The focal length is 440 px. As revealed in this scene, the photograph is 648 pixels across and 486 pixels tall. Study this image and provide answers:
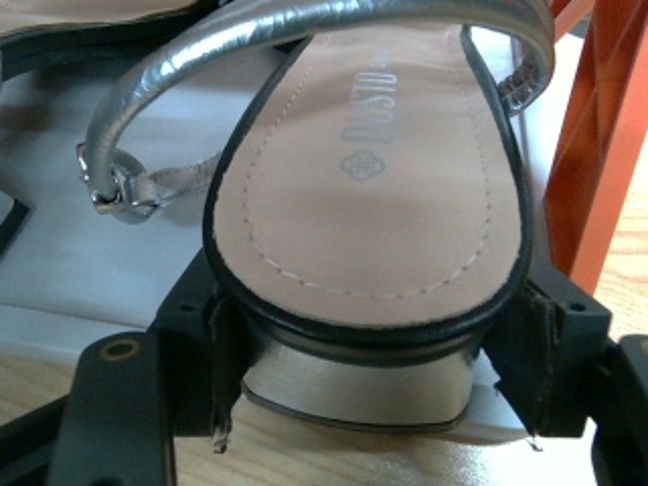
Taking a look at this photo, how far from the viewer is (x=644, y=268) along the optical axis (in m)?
0.129

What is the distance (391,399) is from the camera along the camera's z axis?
70mm

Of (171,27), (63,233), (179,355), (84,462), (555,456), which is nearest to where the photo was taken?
(84,462)

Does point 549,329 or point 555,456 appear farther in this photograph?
point 555,456

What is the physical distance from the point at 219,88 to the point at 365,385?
134mm

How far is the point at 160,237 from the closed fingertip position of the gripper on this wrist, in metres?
0.055

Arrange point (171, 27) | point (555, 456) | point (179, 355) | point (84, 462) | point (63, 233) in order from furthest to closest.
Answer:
1. point (171, 27)
2. point (63, 233)
3. point (555, 456)
4. point (179, 355)
5. point (84, 462)

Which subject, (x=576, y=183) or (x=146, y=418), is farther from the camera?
(x=576, y=183)

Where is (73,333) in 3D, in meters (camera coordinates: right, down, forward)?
(-0.059, 0.021, 0.103)

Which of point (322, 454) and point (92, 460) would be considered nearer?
point (92, 460)

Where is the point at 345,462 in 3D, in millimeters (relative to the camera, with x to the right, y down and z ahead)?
(5, 52, 103)

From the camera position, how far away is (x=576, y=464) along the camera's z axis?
0.323ft

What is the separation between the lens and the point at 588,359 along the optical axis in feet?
0.210

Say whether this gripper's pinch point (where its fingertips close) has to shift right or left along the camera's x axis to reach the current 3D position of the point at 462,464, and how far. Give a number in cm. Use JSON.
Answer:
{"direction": "right", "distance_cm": 2.4}

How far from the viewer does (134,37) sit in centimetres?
16.2

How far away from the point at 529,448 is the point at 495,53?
139mm

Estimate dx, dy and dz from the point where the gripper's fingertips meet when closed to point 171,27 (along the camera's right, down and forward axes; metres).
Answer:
(-0.068, -0.090, 0.057)

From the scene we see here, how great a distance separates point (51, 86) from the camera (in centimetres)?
16.8

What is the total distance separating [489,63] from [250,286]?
0.147m

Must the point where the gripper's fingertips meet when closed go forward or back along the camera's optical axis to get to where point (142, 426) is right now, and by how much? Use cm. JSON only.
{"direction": "back", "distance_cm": 6.5}

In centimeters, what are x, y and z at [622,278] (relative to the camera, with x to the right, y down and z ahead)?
(8.7, 1.0, 12.8)

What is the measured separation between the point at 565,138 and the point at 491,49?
77 mm

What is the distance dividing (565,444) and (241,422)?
0.076 meters

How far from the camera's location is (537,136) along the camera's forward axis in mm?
144

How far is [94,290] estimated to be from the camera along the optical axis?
0.108 metres

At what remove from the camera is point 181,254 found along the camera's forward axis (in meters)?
0.117

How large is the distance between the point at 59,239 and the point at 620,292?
0.519 feet
